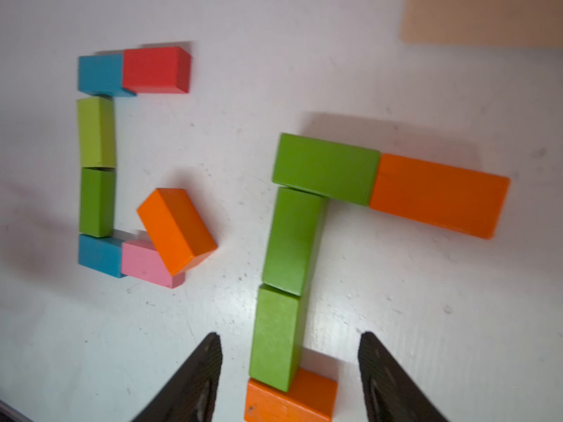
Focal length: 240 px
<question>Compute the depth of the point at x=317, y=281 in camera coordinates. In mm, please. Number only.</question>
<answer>175</answer>
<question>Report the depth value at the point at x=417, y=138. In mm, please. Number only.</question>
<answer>145</answer>
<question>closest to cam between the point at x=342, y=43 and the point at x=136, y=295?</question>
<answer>point at x=342, y=43</answer>
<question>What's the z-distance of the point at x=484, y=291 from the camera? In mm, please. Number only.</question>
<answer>137</answer>
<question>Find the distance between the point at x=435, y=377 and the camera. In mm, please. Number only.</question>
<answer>149</answer>
